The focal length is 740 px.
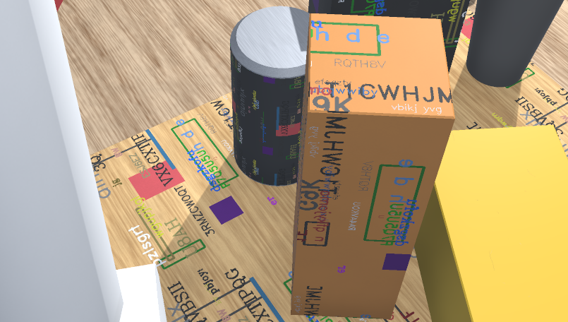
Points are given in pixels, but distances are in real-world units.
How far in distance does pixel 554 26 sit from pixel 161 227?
5.208 ft

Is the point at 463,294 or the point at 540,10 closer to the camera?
the point at 463,294

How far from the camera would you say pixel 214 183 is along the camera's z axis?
54.9cm

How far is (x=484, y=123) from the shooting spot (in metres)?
0.595

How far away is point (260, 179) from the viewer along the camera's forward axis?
54.3cm

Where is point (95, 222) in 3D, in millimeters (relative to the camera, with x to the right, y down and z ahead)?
(-70, 23, 275)

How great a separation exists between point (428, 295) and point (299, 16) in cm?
20.3

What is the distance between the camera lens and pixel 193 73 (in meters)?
1.721

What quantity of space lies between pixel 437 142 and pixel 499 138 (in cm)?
16.0

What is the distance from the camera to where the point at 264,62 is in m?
0.457

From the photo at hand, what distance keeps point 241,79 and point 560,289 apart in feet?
0.749

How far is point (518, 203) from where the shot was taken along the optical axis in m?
0.454

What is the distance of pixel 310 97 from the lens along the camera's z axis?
1.092 ft

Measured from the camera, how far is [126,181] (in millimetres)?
548

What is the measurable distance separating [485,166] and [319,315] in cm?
14.4

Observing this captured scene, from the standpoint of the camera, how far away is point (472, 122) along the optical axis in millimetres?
595

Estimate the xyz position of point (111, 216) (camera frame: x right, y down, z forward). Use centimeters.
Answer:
(-12.3, 4.0, 52.9)

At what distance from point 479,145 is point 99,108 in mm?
1287

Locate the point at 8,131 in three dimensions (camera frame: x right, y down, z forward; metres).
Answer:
(-0.083, -0.009, 0.223)
